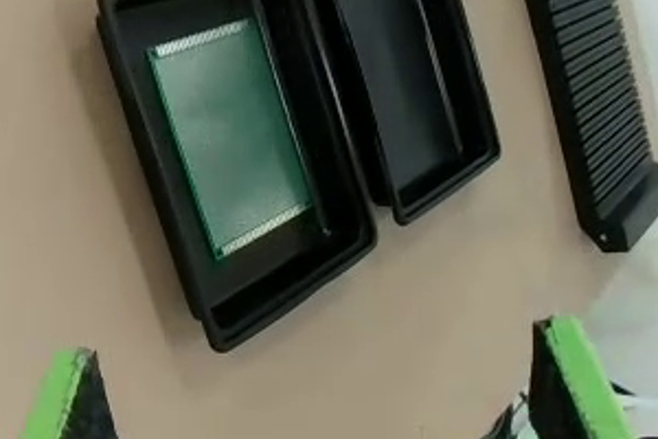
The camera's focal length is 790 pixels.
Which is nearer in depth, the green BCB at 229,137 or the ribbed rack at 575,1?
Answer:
green BCB
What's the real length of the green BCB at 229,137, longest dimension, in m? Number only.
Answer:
0.117
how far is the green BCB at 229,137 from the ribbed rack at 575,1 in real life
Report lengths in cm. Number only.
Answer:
45.3
